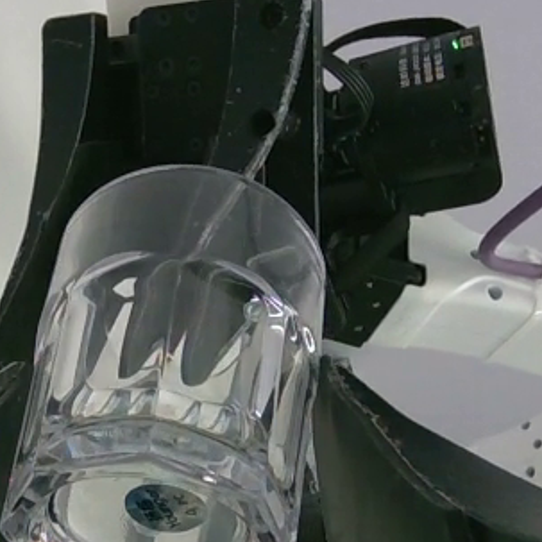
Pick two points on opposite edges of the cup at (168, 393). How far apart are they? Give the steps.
Real size ≈ 5.2 cm
Opposite edges: (32, 374), (310, 414)
Size in the image = √((310 − 32)² + (414 − 374)²) = 281 px
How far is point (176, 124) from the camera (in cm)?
22.3
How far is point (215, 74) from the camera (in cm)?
21.6
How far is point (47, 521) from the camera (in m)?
0.115
